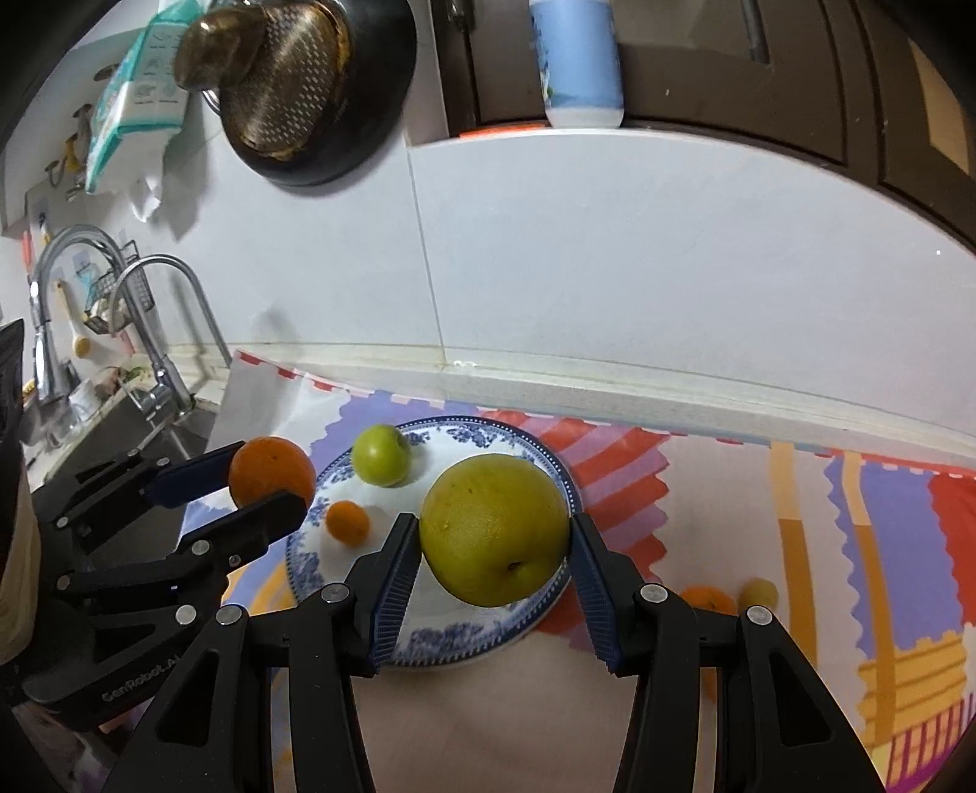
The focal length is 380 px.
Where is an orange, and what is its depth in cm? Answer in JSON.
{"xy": [266, 466], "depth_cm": 13.3}
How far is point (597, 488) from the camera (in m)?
0.275
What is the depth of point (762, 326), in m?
0.227
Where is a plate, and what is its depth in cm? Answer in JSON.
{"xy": [442, 629], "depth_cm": 19.4}
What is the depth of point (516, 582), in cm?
10.0
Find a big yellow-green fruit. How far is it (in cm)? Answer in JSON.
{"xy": [493, 516], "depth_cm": 9.8}
